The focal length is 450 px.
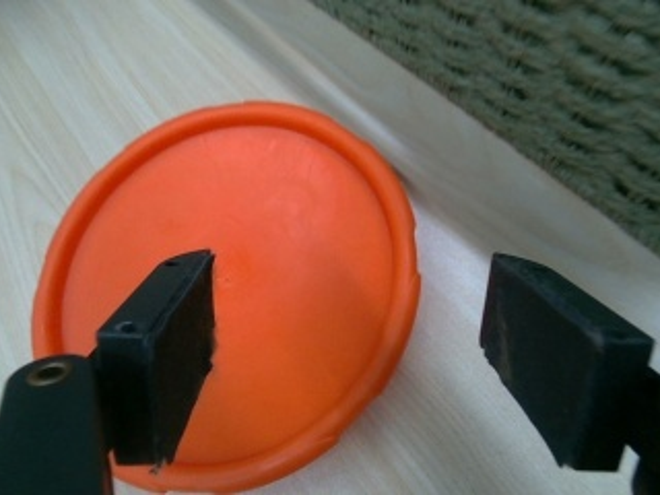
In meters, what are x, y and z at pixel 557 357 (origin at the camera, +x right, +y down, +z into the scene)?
(0.038, 0.018, 0.077)

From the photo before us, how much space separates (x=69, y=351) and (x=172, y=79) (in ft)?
0.485

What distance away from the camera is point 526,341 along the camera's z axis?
0.086 metres

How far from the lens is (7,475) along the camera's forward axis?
0.152 ft

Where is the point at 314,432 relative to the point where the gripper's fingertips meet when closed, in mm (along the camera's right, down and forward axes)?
(-7, 48, 20)

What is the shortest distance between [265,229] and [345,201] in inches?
1.36

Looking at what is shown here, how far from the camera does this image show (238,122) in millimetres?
191

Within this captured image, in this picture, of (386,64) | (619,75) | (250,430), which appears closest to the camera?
(619,75)

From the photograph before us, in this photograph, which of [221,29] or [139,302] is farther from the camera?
[221,29]

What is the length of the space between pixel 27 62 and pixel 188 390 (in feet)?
0.925

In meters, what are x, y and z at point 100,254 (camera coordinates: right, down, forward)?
(-0.097, 0.003, 0.183)

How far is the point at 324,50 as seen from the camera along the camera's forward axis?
0.730 ft

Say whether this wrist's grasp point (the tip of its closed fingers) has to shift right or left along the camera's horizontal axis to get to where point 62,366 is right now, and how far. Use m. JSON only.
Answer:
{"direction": "left", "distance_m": 0.042}

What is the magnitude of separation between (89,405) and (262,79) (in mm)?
197

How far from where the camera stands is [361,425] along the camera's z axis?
6.06 inches

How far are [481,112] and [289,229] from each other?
0.090 metres

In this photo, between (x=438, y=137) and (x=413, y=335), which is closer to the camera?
(x=413, y=335)

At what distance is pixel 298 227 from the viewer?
0.177 meters

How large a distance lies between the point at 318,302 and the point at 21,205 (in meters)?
0.170

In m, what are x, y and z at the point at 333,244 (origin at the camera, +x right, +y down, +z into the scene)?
(0.001, -0.001, 0.170)

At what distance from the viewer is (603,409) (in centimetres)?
7.0

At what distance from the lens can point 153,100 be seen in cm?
23.2

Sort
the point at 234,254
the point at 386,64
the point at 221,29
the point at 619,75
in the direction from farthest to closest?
the point at 221,29 > the point at 386,64 > the point at 234,254 > the point at 619,75

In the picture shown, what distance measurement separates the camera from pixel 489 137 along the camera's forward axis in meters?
0.188

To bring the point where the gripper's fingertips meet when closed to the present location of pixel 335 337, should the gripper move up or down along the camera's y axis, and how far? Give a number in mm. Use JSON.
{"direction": "down", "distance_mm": 25}

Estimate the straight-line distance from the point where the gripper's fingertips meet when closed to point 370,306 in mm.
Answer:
47

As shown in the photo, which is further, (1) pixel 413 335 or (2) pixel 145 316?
(1) pixel 413 335
